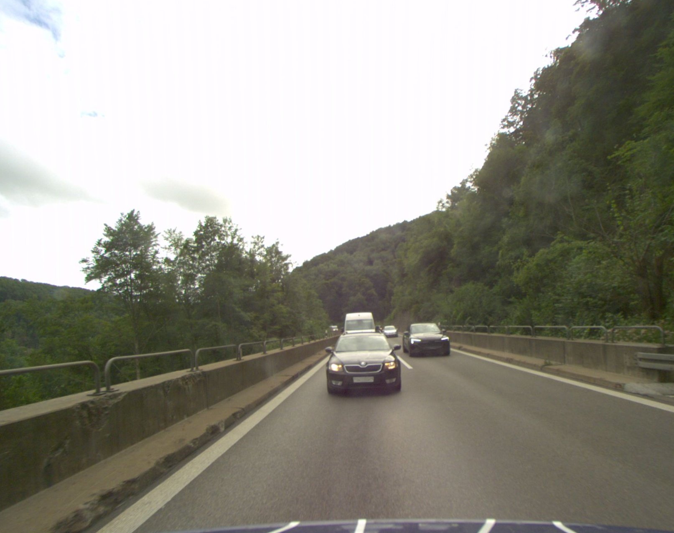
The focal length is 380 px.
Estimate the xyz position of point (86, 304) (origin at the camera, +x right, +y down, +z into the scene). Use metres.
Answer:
(-29.40, 4.83, 47.19)

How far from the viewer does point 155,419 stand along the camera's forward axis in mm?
5269

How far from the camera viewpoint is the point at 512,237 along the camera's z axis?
35470mm

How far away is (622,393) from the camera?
7.01m

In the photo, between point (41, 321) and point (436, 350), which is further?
point (41, 321)

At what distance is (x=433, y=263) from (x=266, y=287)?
26081 mm

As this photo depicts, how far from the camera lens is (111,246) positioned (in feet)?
154

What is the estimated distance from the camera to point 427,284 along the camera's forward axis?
60362 millimetres

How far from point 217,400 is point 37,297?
53.5m

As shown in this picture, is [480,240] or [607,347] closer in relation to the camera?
[607,347]

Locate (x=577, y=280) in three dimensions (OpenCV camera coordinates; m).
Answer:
(9.91, 0.56, 15.03)

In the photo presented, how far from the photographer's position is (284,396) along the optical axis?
368 inches

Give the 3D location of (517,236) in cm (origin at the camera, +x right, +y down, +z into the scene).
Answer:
(1682, -270, 3485)

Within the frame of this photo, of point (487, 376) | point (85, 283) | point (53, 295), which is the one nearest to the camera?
point (487, 376)

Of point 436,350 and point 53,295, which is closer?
point 436,350

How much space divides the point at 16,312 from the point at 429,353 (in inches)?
1971

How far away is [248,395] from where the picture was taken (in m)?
9.14

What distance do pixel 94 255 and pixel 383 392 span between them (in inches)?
1909

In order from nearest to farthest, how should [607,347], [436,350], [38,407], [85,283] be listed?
[607,347]
[436,350]
[85,283]
[38,407]

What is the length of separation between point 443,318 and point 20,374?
2250 inches

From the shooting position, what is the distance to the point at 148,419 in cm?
514

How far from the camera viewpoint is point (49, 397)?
53.6 m

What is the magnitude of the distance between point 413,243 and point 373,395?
192 feet
